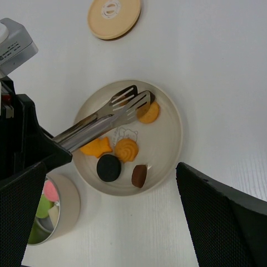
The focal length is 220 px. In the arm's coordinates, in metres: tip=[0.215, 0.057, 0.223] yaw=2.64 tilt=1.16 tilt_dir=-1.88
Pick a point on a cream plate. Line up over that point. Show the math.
Cream plate: at (166, 144)
Where the gripper would land: (163, 177)
Offset right in the image ≈ 0.005 m
Offset up in the image ≈ 0.053 m
Image right, in the arm's axes = (cos(yaw), sin(yaw)) = (cos(2.64), sin(2.64)) = (-0.877, 0.481)
Image up, in the arm's axes = (-sin(yaw), cos(yaw)) = (-0.481, -0.877)
Move = offset right × image right + offset up × image up = 0.005 × (-0.877, 0.481) + 0.053 × (-0.481, -0.877) = (-0.030, -0.044) m
Target = tip + move = (0.215, 0.057) + (-0.030, -0.044) = (0.185, 0.013) m
Distance to move = √((-0.030)² + (-0.044)²) = 0.053 m
Lined up before the move (within 0.02 m)? 0.053 ≥ 0.02, so no
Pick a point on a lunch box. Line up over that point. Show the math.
Lunch box: at (62, 208)
Where the gripper would land: (163, 177)
Offset right in the image ≈ -0.154 m
Offset up in the image ≈ -0.046 m
Image right, in the arm's axes = (cos(yaw), sin(yaw)) = (cos(2.64), sin(2.64)) = (-0.877, 0.481)
Image up, in the arm's axes = (-sin(yaw), cos(yaw)) = (-0.481, -0.877)
Move = offset right × image right + offset up × image up = -0.154 × (-0.877, 0.481) + (-0.046) × (-0.481, -0.877) = (0.157, -0.034) m
Target = tip + move = (0.215, 0.057) + (0.157, -0.034) = (0.372, 0.023) m
Distance to move = √(0.157² + (-0.034)²) = 0.161 m
Lined up before the move (within 0.02 m)? 0.161 ≥ 0.02, so no
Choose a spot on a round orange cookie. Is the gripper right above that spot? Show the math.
Round orange cookie: at (150, 113)
Where the gripper would land: (163, 177)
Offset right in the image ≈ -0.017 m
Offset up in the image ≈ 0.105 m
Image right, in the arm's axes = (cos(yaw), sin(yaw)) = (cos(2.64), sin(2.64)) = (-0.877, 0.481)
Image up, in the arm's axes = (-sin(yaw), cos(yaw)) = (-0.481, -0.877)
Move = offset right × image right + offset up × image up = -0.017 × (-0.877, 0.481) + 0.105 × (-0.481, -0.877) = (-0.036, -0.100) m
Target = tip + move = (0.215, 0.057) + (-0.036, -0.100) = (0.179, -0.043) m
Distance to move = √((-0.036)² + (-0.100)²) = 0.106 m
Lined up (within 0.02 m)? 0.106 ≥ 0.02, so no
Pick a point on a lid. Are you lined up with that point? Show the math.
Lid: at (115, 16)
Where the gripper would land: (163, 177)
Offset right in the image ≈ -0.079 m
Offset up in the image ≈ 0.315 m
Image right, in the arm's axes = (cos(yaw), sin(yaw)) = (cos(2.64), sin(2.64)) = (-0.877, 0.481)
Image up, in the arm's axes = (-sin(yaw), cos(yaw)) = (-0.481, -0.877)
Move = offset right × image right + offset up × image up = -0.079 × (-0.877, 0.481) + 0.315 × (-0.481, -0.877) = (-0.082, -0.314) m
Target = tip + move = (0.215, 0.057) + (-0.082, -0.314) = (0.133, -0.257) m
Distance to move = √((-0.082)² + (-0.314)²) = 0.325 m
Lined up (within 0.02 m)? 0.325 ≥ 0.02, so no
